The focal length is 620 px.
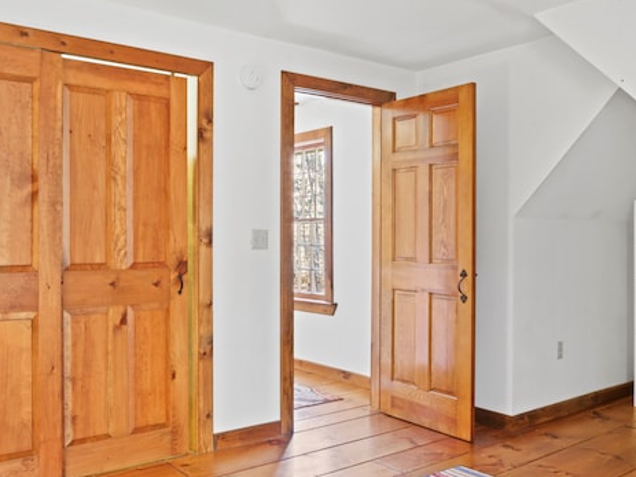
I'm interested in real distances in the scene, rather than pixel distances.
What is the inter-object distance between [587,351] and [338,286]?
1.95 m

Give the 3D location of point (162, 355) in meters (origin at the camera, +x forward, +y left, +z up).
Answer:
(3.27, 0.83, -0.62)

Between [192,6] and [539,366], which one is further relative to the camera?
[539,366]

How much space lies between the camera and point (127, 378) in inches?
124

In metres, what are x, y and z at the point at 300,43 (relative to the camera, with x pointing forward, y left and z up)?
(3.72, 0.11, 1.17)

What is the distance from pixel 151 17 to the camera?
321cm

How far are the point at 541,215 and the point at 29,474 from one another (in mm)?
3285

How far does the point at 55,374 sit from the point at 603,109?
3.25m

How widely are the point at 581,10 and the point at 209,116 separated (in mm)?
1947

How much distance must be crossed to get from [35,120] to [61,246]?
604 mm

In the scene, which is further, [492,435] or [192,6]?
[492,435]

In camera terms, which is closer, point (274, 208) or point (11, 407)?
point (11, 407)

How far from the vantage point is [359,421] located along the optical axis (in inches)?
158

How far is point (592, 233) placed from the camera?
4467mm

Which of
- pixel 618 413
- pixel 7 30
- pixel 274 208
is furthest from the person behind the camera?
pixel 618 413

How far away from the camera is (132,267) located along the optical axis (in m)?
3.15

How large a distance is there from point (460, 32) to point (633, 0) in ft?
3.03

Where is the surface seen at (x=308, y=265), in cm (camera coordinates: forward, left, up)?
(564, 9, -25)

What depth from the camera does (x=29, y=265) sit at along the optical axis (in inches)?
112

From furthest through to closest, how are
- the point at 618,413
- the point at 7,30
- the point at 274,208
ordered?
1. the point at 618,413
2. the point at 274,208
3. the point at 7,30

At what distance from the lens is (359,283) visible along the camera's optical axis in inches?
199

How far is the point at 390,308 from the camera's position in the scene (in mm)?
4153

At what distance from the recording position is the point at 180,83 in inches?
130
